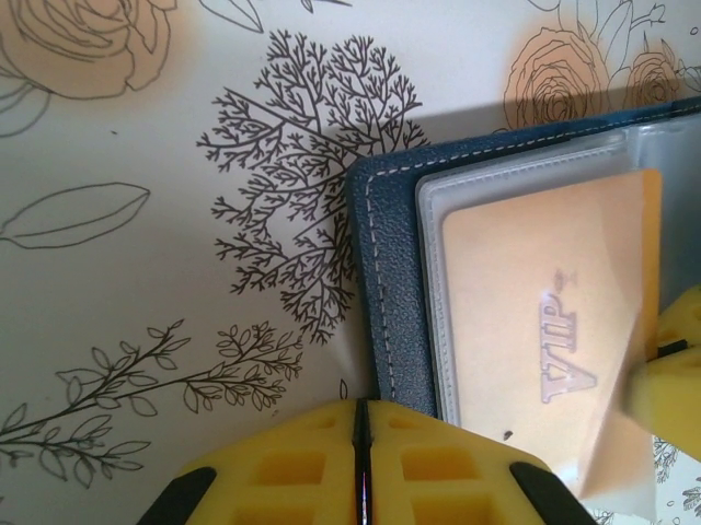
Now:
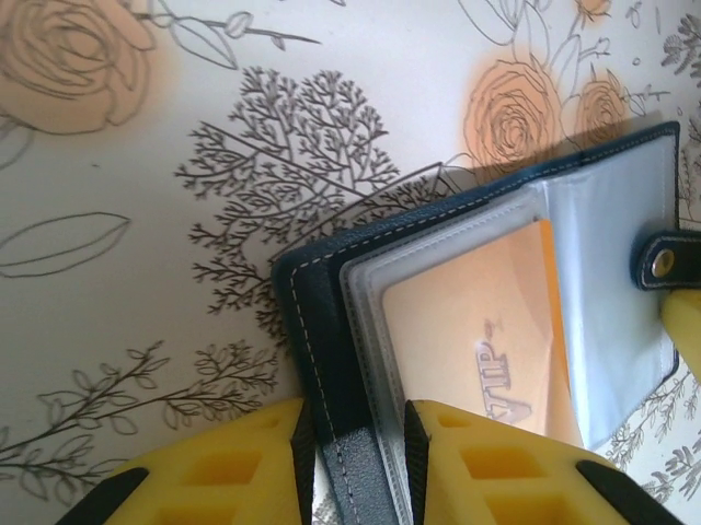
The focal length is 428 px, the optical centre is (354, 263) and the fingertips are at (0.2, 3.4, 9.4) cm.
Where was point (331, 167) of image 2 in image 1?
[361, 140]
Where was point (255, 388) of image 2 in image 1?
[279, 373]
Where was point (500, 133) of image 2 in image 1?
[541, 108]
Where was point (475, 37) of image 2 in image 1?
[518, 2]
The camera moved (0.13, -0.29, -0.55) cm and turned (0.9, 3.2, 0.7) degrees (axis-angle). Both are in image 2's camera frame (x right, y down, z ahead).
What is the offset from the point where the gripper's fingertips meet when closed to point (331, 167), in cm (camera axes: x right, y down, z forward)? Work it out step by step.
Match in image 1: (361, 140)
Lens distortion: small
Without the rotation = (361, 140) rotated by (-0.9, -3.2, -0.7) degrees = (336, 147)
Shift in y = 147 - 167 = -20 px
Pixels from centre = 147 - 263 = -116 px
Depth = (focal length * move down - pixels from centre * move ahead) / shift = (428 * (-0.29) - (-116) * (-0.55)) / (-20) = (-124.12 - 63.8) / (-20) = -187.92 / (-20) = 9.4 cm
Right of the camera = (x - centre x) * depth / focal length = (331 - 354) * 9.4 / 428 = -0.5 cm
Down from the camera = (y - centre y) * depth / focal length = (167 - 263) * 9.4 / 428 = -2.1 cm
Offset = (right, down, depth) - fingertips = (-0.5, -2.1, 9.4) - (0.2, 3.4, 9.4) = (-0.7, -5.5, 0.0) cm
Would the fingertips close on that exact spot? no
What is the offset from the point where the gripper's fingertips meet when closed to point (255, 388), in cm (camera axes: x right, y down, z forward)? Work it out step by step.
Match in image 1: (279, 373)
Lens distortion: small
Without the rotation = (279, 373) rotated by (-0.9, -3.2, -0.7) degrees = (255, 383)
Shift in y = 383 - 388 = -5 px, too small to triangulate
Depth by eye ≈ 8.9 cm
Right of the camera = (x - centre x) * depth / focal length = (255 - 354) * 8.9 / 428 = -2.1 cm
Down from the camera = (y - centre y) * depth / focal length = (388 - 263) * 8.9 / 428 = 2.6 cm
Offset = (right, down, depth) - fingertips = (-2.1, 2.6, 8.9) - (0.2, 3.4, 9.4) = (-2.3, -0.8, -0.5) cm
Would the fingertips close on that exact spot? maybe
